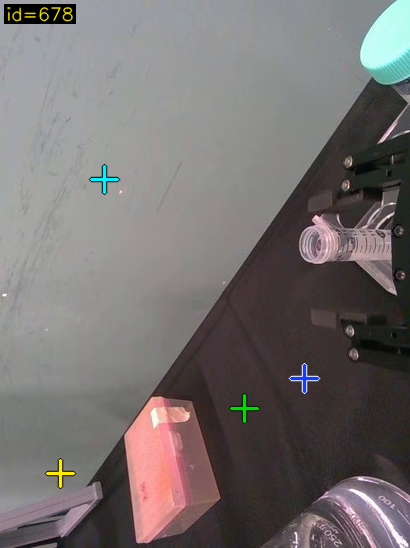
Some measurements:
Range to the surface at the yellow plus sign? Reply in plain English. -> Relative to the camera, the surface at the yellow plus sign sits at a depth of 119.1 cm.
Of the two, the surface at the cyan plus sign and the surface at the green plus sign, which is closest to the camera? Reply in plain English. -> Comparing how far the surface at the cyan plus sign and the surface at the green plus sign are from the camera, the nearer is the surface at the green plus sign.
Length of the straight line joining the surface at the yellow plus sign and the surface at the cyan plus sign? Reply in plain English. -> As the crow flies, the surface at the yellow plus sign to the surface at the cyan plus sign is 109.6 cm.
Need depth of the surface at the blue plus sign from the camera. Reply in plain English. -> The surface at the blue plus sign lies at roughly 28.8 cm from the camera.
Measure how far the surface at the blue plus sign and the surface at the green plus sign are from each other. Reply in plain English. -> Measured in 3D, the distance from the surface at the blue plus sign to the surface at the green plus sign is 8.1 cm.
